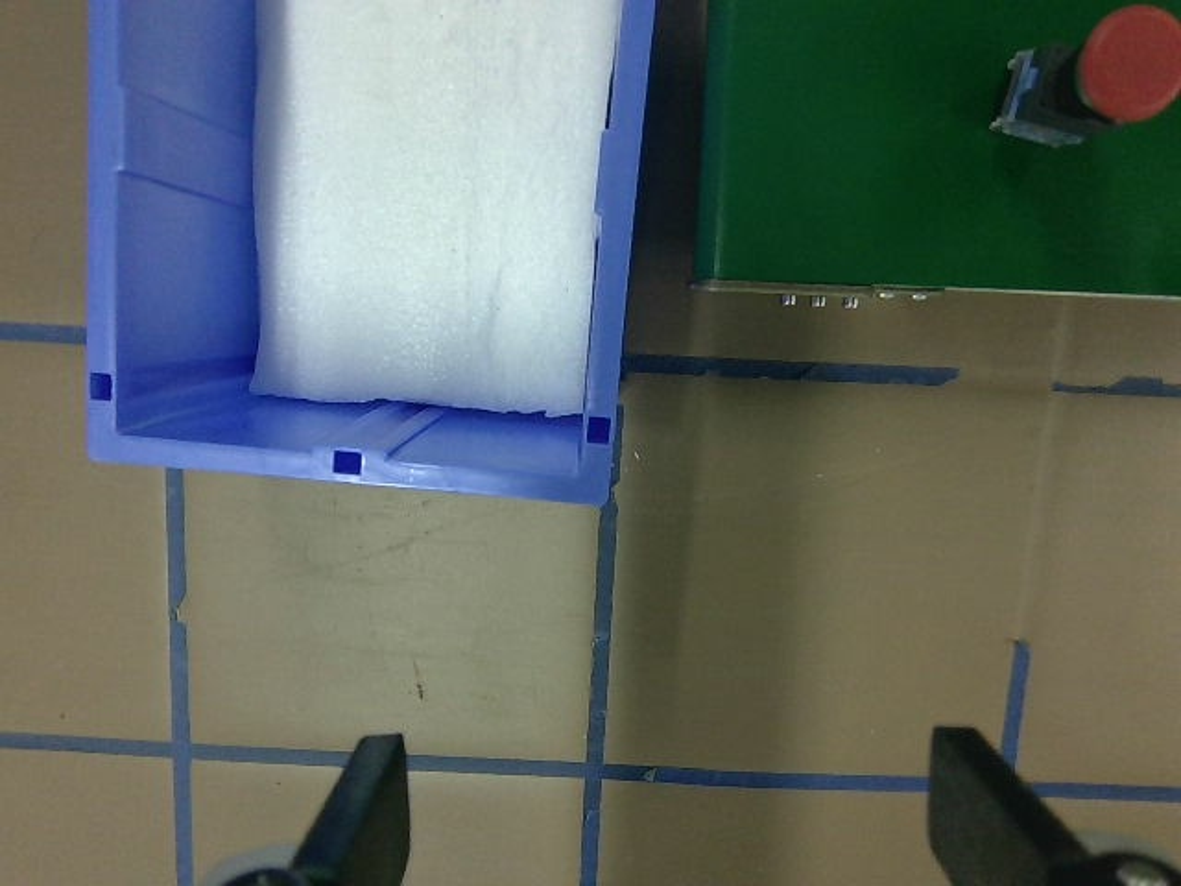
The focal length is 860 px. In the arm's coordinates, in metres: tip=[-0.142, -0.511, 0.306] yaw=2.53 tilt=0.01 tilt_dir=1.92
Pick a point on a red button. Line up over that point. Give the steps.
Red button: at (1130, 59)
Going straight down, the gripper lands at: (619, 484)
Offset right in the image ≈ 0.177 m
Offset up in the image ≈ 0.172 m
Image right, in the arm's axes = (cos(yaw), sin(yaw)) = (cos(2.53), sin(2.53)) = (-0.819, 0.574)
Image up, in the arm's axes = (-sin(yaw), cos(yaw)) = (-0.574, -0.819)
Move = offset right × image right + offset up × image up = 0.177 × (-0.819, 0.574) + 0.172 × (-0.574, -0.819) = (-0.244, -0.039) m
New position = tip + move = (-0.142, -0.511) + (-0.244, -0.039) = (-0.386, -0.550) m
Length of the move = √((-0.244)² + (-0.039)²) = 0.247 m
Lined up before the move (within 0.02 m)? 0.247 ≥ 0.02, so no
